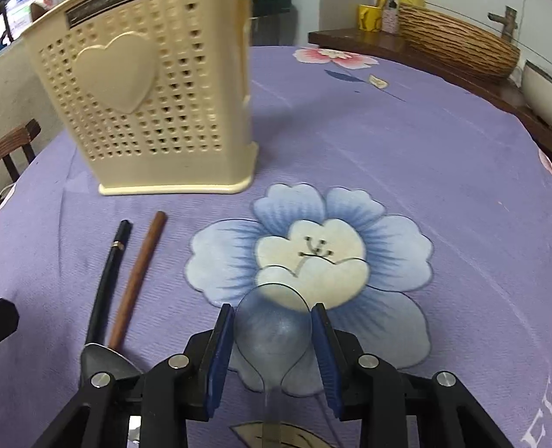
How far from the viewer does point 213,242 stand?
15.7 centimetres

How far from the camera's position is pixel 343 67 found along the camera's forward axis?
14.39 inches

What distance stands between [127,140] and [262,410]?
0.174 metres

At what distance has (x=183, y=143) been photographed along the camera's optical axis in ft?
0.504

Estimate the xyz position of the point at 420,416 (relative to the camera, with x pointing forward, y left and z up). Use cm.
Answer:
(5.9, -4.6, -5.9)

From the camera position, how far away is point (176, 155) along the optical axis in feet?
0.530

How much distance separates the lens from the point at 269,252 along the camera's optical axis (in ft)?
0.496

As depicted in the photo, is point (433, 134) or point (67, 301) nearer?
point (67, 301)

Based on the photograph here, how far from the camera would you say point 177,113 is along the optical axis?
0.136m

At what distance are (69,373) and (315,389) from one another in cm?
13.6

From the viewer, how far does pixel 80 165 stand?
8.73 inches

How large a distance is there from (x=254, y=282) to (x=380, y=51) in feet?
2.261

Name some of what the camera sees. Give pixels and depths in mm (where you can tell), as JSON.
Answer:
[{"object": "black chopstick", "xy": [109, 273], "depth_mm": 137}, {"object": "metal spoon", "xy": [103, 359], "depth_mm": 93}, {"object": "cream perforated utensil holder", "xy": [149, 104], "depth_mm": 131}, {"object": "wicker basket", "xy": [458, 49], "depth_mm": 425}, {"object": "clear plastic spoon", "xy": [274, 330]}, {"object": "brown chopstick", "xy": [139, 271], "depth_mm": 139}]

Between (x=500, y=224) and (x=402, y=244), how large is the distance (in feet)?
0.331

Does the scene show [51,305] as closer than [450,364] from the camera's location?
No

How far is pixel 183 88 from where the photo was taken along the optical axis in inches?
4.84

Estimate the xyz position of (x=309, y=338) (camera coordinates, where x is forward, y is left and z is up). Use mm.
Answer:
(118, -16, -54)
